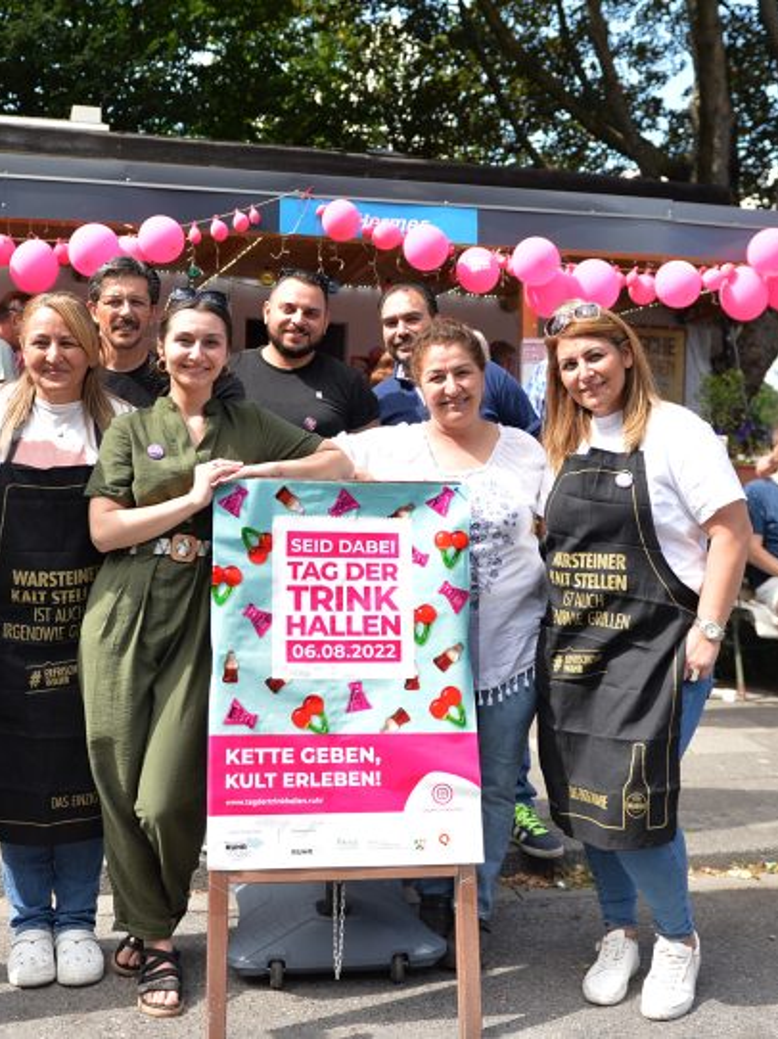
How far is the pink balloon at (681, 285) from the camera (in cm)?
782.8
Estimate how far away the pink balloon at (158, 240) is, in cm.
761.7
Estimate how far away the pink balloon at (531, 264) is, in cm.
727.3
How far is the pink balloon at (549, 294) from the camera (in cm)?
757.0
